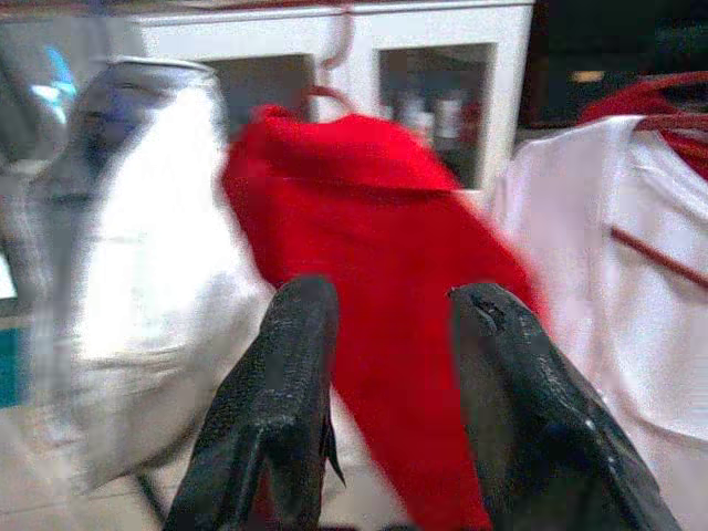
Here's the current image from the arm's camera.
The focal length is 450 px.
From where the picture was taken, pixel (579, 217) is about 0.33 m away.
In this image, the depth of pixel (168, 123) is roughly 0.30 m.
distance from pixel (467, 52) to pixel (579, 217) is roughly 0.74 m
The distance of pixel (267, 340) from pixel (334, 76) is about 0.96 m.
